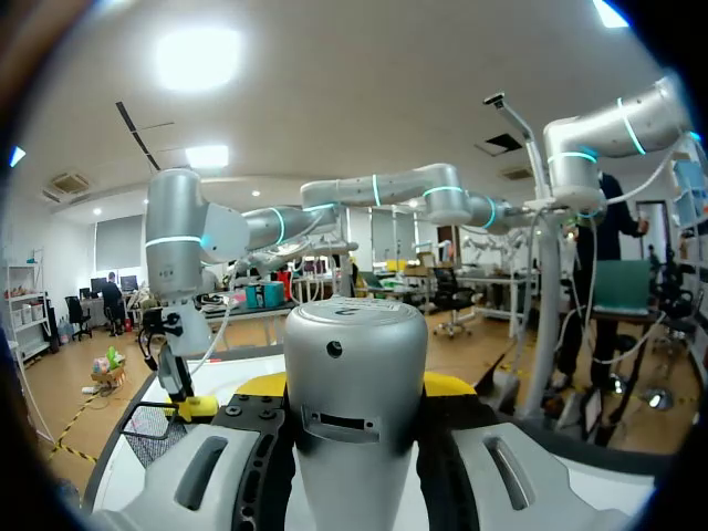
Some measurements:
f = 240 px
How far is it from the surface at <248, 292> over to the surface at <181, 216> in feet? -> Around 4.5ft
How far is it from the surface at <507, 151> over to the surface at <430, 206> in feet? -> Around 10.7ft
How far is it from the surface at <304, 158> over to the surface at <188, 297> in feet? -> Around 11.2ft
